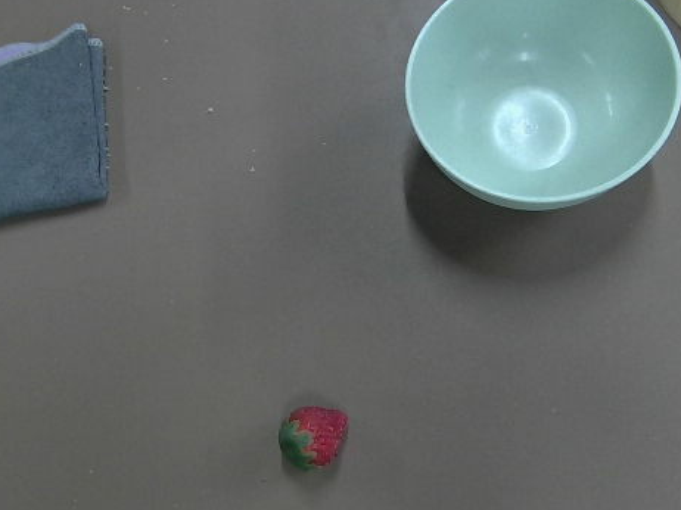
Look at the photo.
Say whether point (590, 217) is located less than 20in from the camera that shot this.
Yep
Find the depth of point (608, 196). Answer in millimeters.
375mm
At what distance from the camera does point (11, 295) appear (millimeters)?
419mm
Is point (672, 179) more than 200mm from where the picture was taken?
Yep
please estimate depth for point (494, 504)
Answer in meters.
0.339m
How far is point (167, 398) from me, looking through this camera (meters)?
0.383m
